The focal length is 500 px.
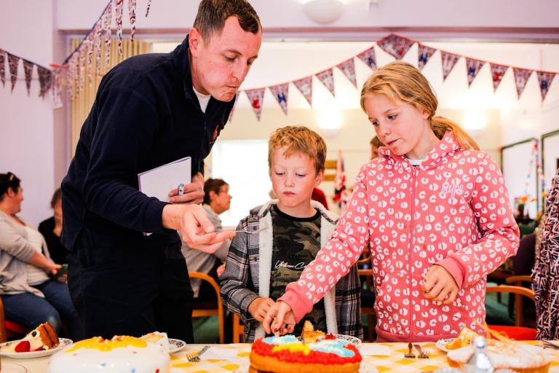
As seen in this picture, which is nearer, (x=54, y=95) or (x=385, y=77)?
(x=385, y=77)

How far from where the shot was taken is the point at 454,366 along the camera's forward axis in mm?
962

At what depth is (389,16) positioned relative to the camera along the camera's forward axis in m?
4.87

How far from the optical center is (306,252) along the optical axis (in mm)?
1861

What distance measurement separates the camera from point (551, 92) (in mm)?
6883

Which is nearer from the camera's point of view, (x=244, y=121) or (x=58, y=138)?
(x=58, y=138)

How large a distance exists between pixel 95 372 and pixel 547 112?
7.76 meters

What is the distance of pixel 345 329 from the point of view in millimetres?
1821

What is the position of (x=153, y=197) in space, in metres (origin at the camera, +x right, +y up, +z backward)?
(-0.32, -0.03, -1.26)

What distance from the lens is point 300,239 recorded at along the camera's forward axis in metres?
1.89

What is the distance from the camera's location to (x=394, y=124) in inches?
62.1

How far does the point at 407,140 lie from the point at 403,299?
1.64ft

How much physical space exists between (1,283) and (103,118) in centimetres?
292

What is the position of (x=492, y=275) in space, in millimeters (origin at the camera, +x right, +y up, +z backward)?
(2244, -940, -5266)

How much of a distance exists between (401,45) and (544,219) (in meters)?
2.96

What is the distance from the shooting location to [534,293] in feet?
7.36

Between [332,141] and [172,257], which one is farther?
[332,141]

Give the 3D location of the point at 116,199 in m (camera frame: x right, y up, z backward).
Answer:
(-0.39, -0.03, -1.21)

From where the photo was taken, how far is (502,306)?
20.2 feet

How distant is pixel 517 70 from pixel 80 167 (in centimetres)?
458

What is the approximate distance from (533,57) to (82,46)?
601 centimetres

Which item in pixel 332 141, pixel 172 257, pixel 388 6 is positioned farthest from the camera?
pixel 332 141

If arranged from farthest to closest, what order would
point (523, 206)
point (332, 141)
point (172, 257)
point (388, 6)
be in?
1. point (332, 141)
2. point (523, 206)
3. point (388, 6)
4. point (172, 257)
